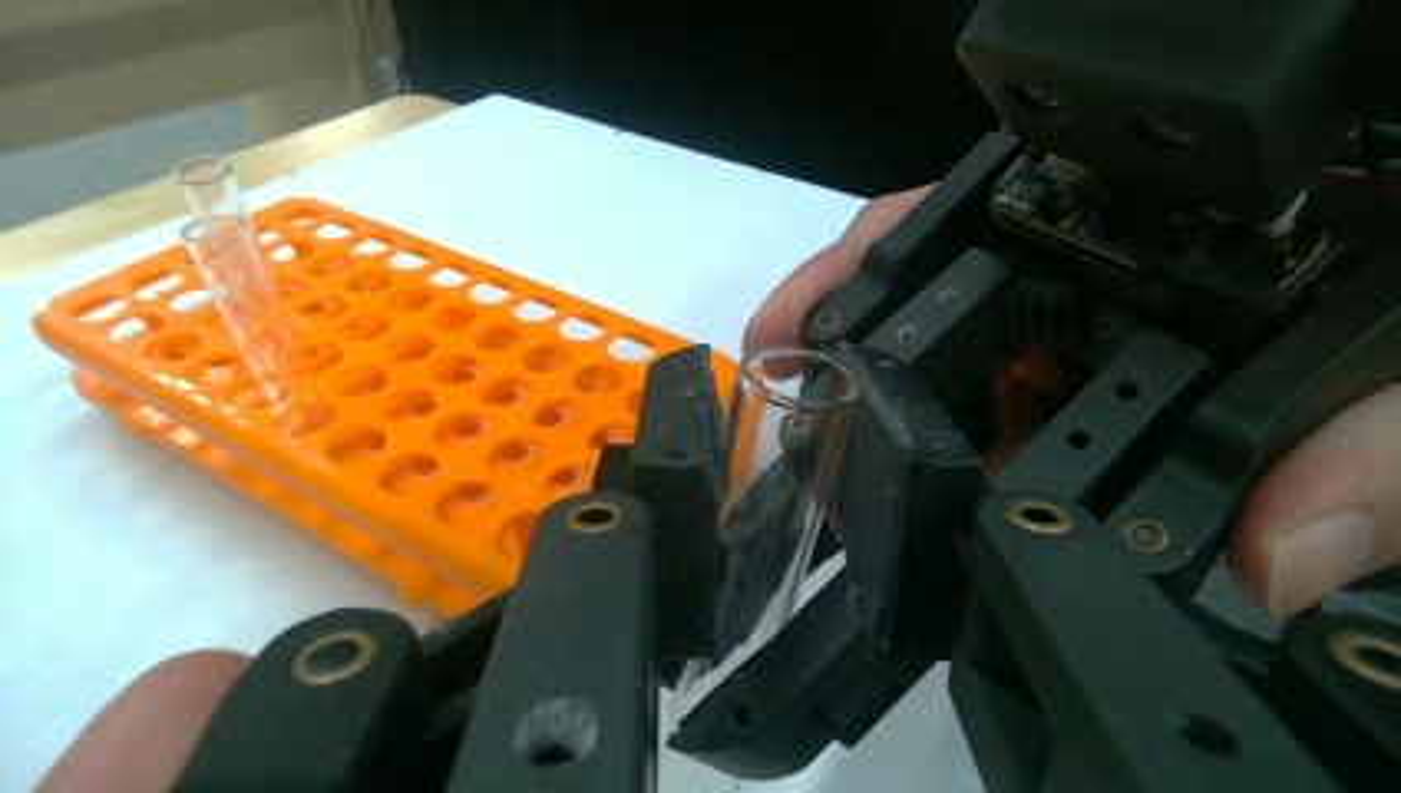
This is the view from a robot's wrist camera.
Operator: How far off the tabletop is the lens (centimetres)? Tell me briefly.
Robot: The camera is at 21.3 cm.
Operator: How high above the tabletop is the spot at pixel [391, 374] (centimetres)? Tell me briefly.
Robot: It's 4.8 cm up.
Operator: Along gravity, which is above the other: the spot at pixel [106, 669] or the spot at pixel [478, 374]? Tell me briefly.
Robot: The spot at pixel [478, 374] is higher.
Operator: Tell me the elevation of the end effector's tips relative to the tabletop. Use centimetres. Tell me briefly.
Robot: I'd estimate 13.9 cm.
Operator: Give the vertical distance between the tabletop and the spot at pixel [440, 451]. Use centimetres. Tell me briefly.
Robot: It's 4.8 cm up.
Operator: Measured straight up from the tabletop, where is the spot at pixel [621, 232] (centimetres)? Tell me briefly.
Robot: It's 0.0 cm up.
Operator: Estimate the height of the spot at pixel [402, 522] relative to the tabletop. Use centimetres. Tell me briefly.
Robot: It's 4.8 cm up.
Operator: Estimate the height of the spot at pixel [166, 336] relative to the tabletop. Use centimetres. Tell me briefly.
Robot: Its height is 4.8 cm.
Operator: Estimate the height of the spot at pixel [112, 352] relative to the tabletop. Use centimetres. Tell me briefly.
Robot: Its height is 4.8 cm.
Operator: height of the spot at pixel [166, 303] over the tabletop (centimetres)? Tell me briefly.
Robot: Its height is 4.8 cm.
